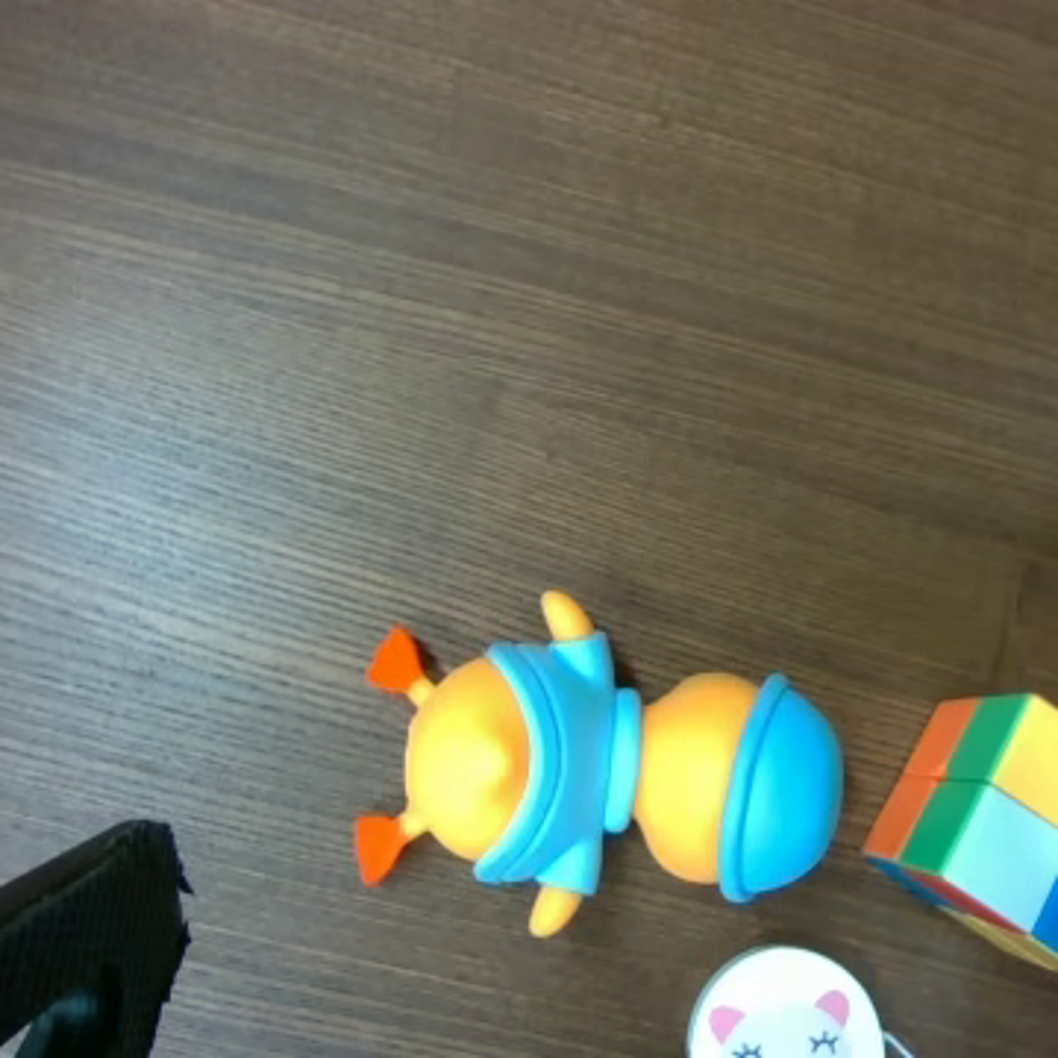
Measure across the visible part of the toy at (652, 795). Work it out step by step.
True size ≈ 10.0 cm
Edges: (412, 722), (825, 848)
Size in pixels = √((825 − 412)² + (848 − 722)²) = 432 px
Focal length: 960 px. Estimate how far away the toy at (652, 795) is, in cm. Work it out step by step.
Distance = focal length × true size ÷ size in pixels = 960 × 10.0 ÷ 432 = 22.2 cm
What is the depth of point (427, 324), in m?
0.28
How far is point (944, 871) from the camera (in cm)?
21.5
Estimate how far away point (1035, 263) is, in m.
0.31
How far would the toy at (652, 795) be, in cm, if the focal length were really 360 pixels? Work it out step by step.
Distance = focal length × true size ÷ size in pixels = 360 × 10.0 ÷ 432 = 8.3 cm
